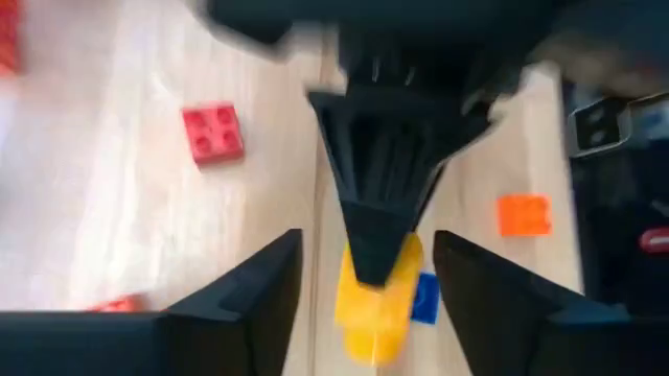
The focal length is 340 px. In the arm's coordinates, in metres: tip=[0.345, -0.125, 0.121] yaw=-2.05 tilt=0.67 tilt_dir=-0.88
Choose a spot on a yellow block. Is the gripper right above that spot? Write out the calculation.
Yellow block: at (372, 309)
Where the gripper would land: (297, 266)
Gap right in the picture ≈ 0.014 m
Gap up in the picture ≈ -0.021 m
Picture right, in the arm's axes = (cos(yaw), sin(yaw)) = (cos(-2.05), sin(-2.05)) = (-0.461, -0.887)
Picture up, in the arm's axes = (-sin(yaw), cos(yaw)) = (0.887, -0.461)
Move = gap right × picture right + gap up × picture up = 0.014 × (-0.461, -0.887) + (-0.021) × (0.887, -0.461) = (-0.025, -0.003) m
New position = tip + move = (0.345, -0.125) + (-0.025, -0.003) = (0.320, -0.128) m
Length of the move = √((-0.025)² + (-0.003)²) = 0.025 m
Lined up (within 0.02 m)? 0.025 ≥ 0.02, so no
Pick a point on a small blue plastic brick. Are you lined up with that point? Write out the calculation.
Small blue plastic brick: at (425, 301)
Where the gripper would land: (297, 266)
Gap right in the picture ≈ 0.081 m
Gap up in the picture ≈ -0.022 m
Picture right, in the arm's axes = (cos(yaw), sin(yaw)) = (cos(-2.05), sin(-2.05)) = (-0.461, -0.887)
Picture up, in the arm's axes = (-sin(yaw), cos(yaw)) = (0.887, -0.461)
Move = gap right × picture right + gap up × picture up = 0.081 × (-0.461, -0.887) + (-0.022) × (0.887, -0.461) = (-0.057, -0.062) m
New position = tip + move = (0.345, -0.125) + (-0.057, -0.062) = (0.288, -0.187) m
Length of the move = √((-0.057)² + (-0.062)²) = 0.084 m
Lined up (within 0.02 m)? 0.084 ≥ 0.02, so no
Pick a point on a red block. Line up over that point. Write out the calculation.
Red block: at (212, 123)
Where the gripper would land: (297, 266)
Gap right in the picture ≈ -0.059 m
Gap up in the picture ≈ 0.085 m
Picture right, in the arm's axes = (cos(yaw), sin(yaw)) = (cos(-2.05), sin(-2.05)) = (-0.461, -0.887)
Picture up, in the arm's axes = (-sin(yaw), cos(yaw)) = (0.887, -0.461)
Move = gap right × picture right + gap up × picture up = -0.059 × (-0.461, -0.887) + 0.085 × (0.887, -0.461) = (0.103, 0.013) m
New position = tip + move = (0.345, -0.125) + (0.103, 0.013) = (0.448, -0.112) m
Length of the move = √(0.103² + 0.013²) = 0.104 m
Lined up before moving (within 0.02 m)? 0.104 ≥ 0.02, so no
